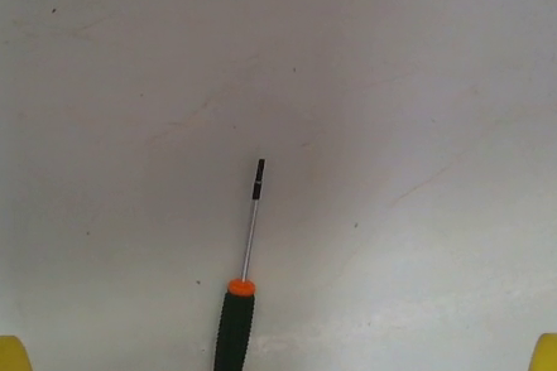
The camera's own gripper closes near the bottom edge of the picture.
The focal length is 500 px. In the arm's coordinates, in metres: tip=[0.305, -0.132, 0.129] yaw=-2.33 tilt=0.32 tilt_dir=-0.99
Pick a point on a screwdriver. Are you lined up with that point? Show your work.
Screwdriver: at (238, 303)
Spot straight below the gripper: (259, 225)
Gap right in the image: about -0.009 m
Gap up in the image: about -0.030 m
Image right, in the arm's axes = (cos(yaw), sin(yaw)) = (cos(-2.33), sin(-2.33)) = (-0.688, -0.725)
Image up, in the arm's axes = (-sin(yaw), cos(yaw)) = (0.725, -0.688)
Move = gap right * image right + gap up * image up = -0.009 * (-0.688, -0.725) + (-0.030) * (0.725, -0.688) = (-0.016, 0.027) m
Goal = tip + move = (0.305, -0.132) + (-0.016, 0.027) = (0.289, -0.105) m
Distance to move = sqrt((-0.016)^2 + 0.027^2) = 0.031 m
Lined up (within 0.02 m)? 0.031 >= 0.02, so no
